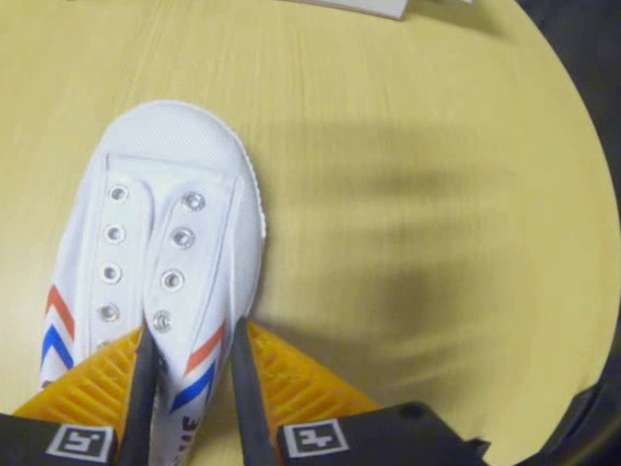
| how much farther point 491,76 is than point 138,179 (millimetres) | 121 |
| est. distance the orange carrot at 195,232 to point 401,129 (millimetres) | Not found |
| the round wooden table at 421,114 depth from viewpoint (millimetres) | 243 |
